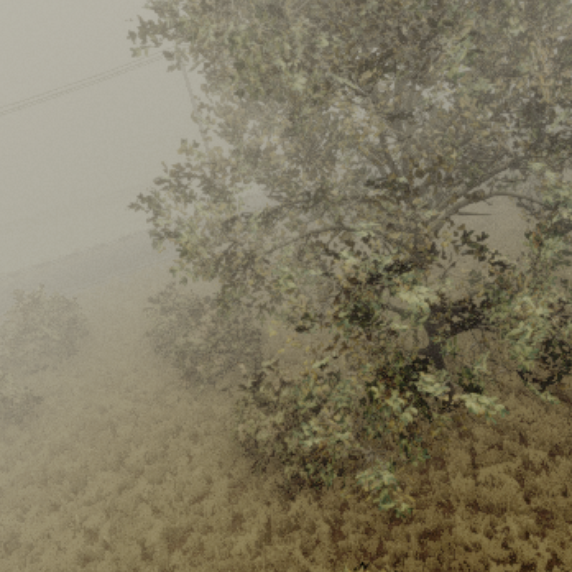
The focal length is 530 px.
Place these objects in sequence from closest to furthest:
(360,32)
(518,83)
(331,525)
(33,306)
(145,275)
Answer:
(360,32) → (518,83) → (331,525) → (33,306) → (145,275)

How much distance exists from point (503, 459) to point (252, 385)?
602cm

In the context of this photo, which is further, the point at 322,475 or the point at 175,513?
the point at 175,513

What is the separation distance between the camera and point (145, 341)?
2369 cm

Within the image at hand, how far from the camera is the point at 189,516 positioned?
13.4 meters

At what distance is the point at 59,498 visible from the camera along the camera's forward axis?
15.7 meters

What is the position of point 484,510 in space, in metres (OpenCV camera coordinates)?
(4.18, 4.58, 11.46)

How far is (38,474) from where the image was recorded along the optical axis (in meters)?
16.7

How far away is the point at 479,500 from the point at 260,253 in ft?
23.1

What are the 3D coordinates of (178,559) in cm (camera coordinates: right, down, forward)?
(-227, 578, 1244)

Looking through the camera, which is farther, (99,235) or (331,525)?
(99,235)

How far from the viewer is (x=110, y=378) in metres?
21.9

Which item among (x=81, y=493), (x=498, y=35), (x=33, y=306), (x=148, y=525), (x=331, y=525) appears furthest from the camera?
(x=33, y=306)

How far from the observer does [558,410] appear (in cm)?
1292

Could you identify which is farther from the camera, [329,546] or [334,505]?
[334,505]

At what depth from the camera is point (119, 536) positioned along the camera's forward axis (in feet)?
45.4

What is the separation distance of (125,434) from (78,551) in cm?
412

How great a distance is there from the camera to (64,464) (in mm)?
16943

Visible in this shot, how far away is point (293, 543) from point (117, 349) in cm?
1475
